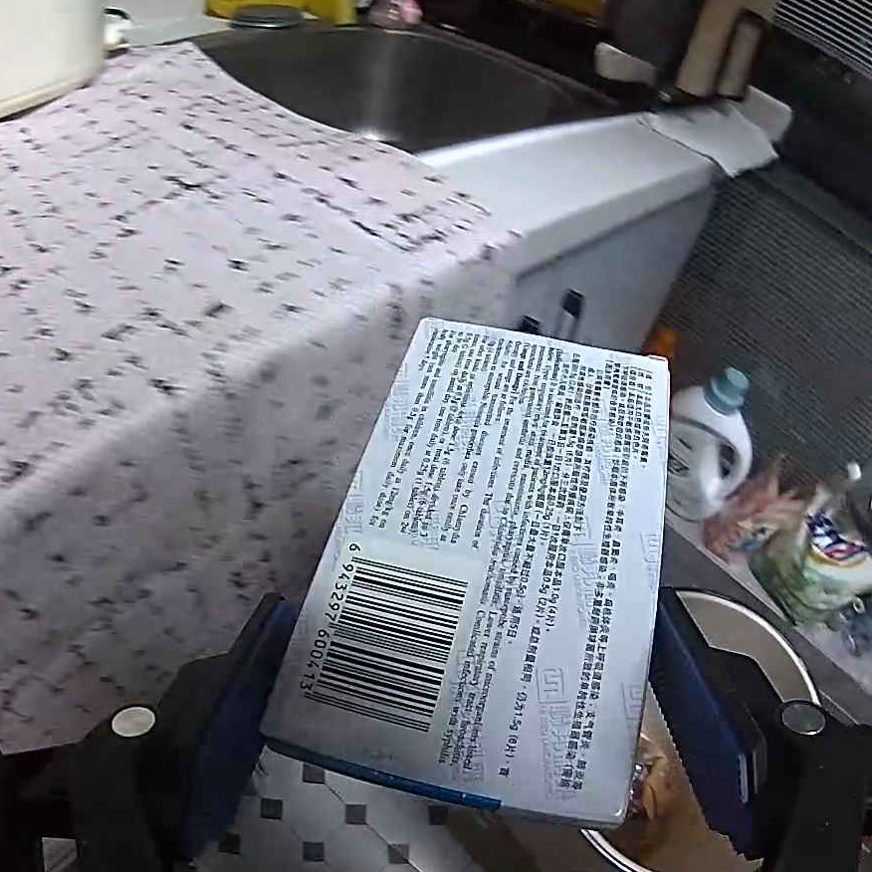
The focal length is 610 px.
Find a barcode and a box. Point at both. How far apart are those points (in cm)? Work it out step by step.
Barcode: pixel (391, 639), depth ≈ 9.9 cm
Box: pixel (474, 634), depth ≈ 10.1 cm
Gap across the image ≈ 1.4 cm
Depth gap = 10.1 − 9.9 = 0.2 cm
Total distance = √(gap across the image² + depth gap²) = √(1.4² + 0.2²) = 1.4 cm
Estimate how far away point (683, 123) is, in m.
0.528
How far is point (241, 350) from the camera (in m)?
0.214
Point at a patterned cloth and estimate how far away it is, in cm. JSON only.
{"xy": [20, 401], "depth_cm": 17.7}
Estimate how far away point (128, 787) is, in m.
0.057
